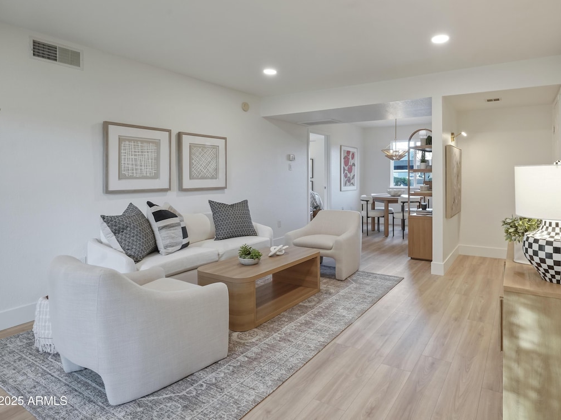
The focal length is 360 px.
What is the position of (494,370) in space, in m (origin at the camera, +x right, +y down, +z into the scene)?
(1.34, 1.00, 2.26)

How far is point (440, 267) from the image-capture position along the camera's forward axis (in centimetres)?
448

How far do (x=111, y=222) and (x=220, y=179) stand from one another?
6.46ft

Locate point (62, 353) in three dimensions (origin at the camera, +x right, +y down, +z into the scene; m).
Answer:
(-1.27, 0.84, 2.12)

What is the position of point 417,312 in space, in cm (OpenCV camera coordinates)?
(123, 92, 325)

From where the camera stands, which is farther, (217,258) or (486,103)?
(486,103)

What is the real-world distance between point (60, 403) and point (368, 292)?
2783 mm

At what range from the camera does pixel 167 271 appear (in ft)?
10.9

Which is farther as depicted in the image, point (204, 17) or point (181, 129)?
point (181, 129)

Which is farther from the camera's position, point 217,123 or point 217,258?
point 217,123

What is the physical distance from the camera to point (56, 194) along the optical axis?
3.33 metres

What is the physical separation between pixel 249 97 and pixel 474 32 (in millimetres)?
3229

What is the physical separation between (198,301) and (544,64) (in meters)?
4.16

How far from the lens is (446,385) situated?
6.89 feet

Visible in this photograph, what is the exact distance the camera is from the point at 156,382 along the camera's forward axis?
202 cm

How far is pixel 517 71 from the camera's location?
3.91 metres

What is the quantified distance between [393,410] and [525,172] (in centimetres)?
137

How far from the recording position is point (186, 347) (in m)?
2.14

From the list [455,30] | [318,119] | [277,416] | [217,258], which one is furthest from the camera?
[318,119]

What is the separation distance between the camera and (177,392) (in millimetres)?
2044

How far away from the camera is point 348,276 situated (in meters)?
4.35

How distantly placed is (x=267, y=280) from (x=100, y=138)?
2327 mm

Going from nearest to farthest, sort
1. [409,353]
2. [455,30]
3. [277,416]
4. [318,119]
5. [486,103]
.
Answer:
[277,416], [409,353], [455,30], [486,103], [318,119]
